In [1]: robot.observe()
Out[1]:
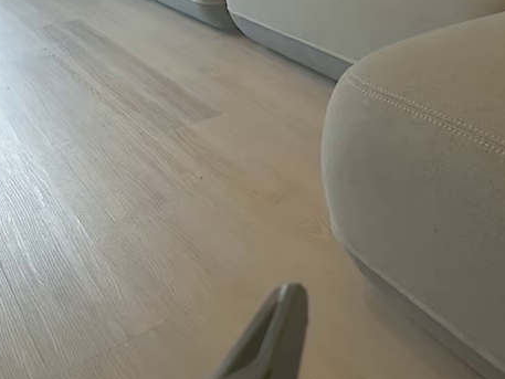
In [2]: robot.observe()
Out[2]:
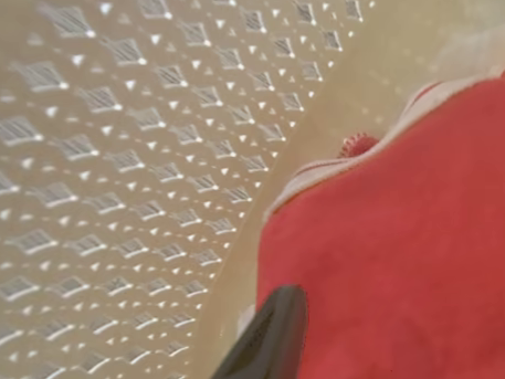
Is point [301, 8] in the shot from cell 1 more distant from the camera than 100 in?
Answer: no
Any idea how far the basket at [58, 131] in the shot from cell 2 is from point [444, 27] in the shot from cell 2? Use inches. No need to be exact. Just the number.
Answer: 5
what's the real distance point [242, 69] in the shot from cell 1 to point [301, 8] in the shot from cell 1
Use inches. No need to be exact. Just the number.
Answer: 12
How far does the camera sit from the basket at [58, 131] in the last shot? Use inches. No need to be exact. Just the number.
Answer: 5
